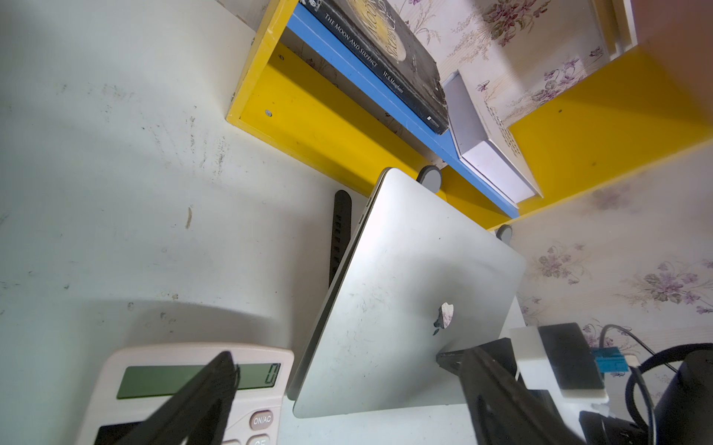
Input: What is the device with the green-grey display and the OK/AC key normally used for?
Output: Doing arithmetic
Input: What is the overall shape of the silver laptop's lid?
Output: It is a flat rectangle with rounded corners.
Input: Along the approach direction, how far must the gripper still advance to reach the small dark apple logo at pixel 443,320? Report lengths in millimetres.
Output: around 140 mm
Input: Is the small dark apple logo at pixel 443,320 left or right of the gripper, and by how much? Report lengths in millimetres.
Output: right 103 mm
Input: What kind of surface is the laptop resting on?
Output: A scuffed, whitish tabletop
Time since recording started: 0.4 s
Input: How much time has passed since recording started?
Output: 0.4 seconds have passed since recording started.
